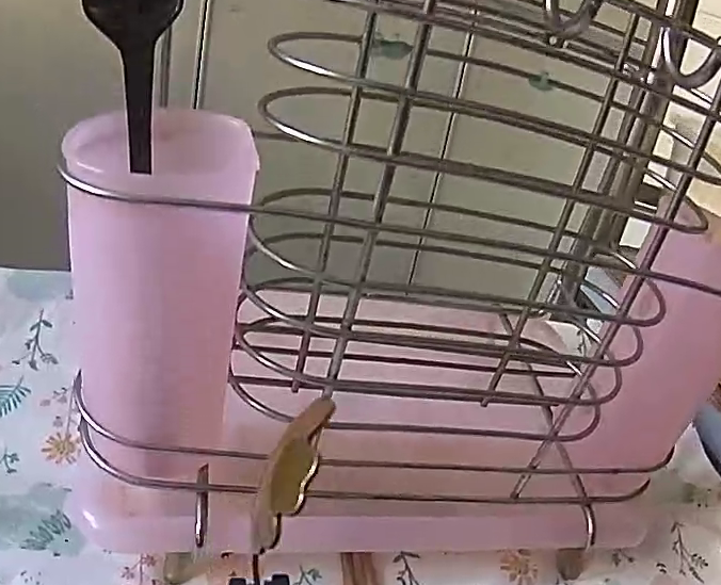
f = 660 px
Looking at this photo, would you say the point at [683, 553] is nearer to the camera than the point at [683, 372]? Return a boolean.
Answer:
False
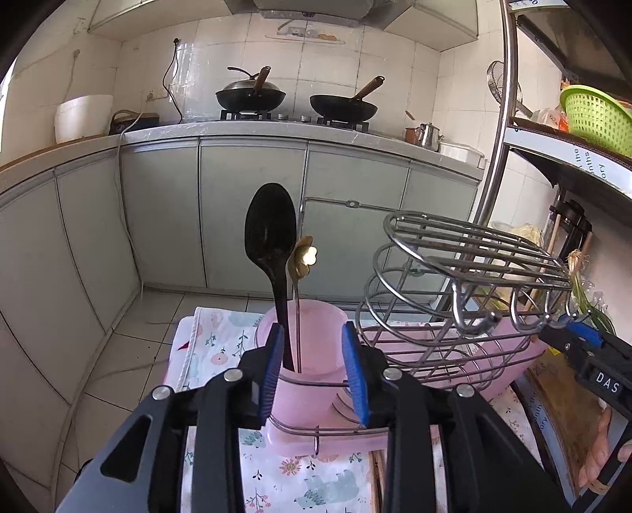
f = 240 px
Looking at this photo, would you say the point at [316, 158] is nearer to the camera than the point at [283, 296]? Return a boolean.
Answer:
False
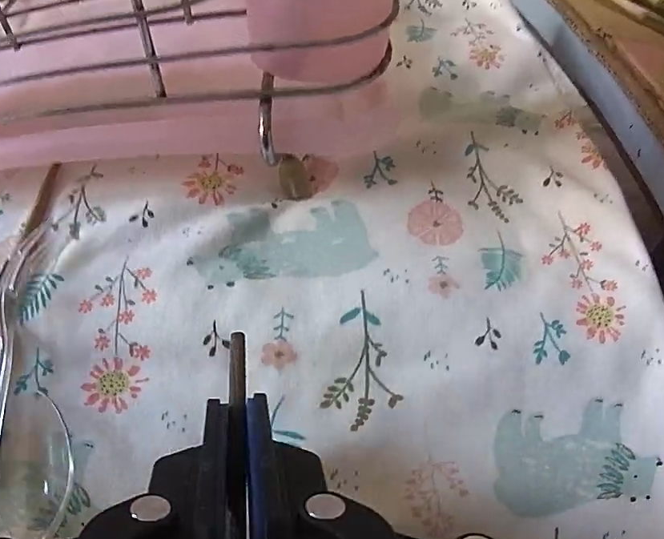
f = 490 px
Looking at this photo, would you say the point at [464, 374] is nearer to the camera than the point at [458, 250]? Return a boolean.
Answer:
True
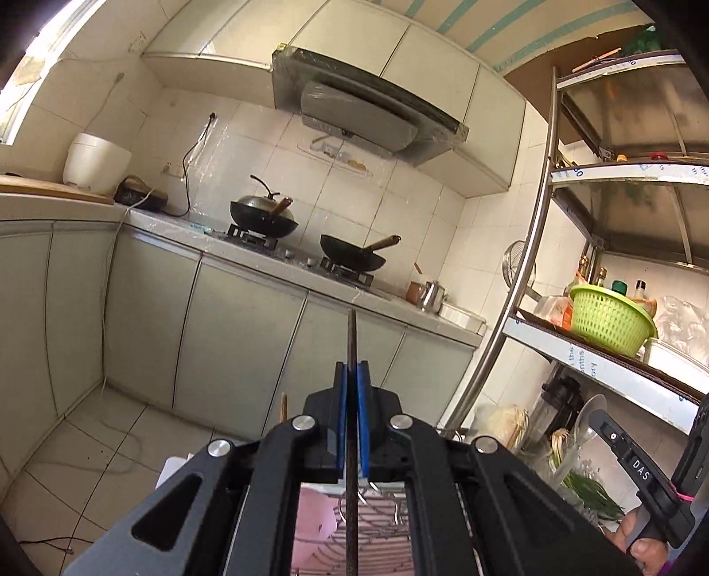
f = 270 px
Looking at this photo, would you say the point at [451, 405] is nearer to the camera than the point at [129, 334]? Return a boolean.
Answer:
False
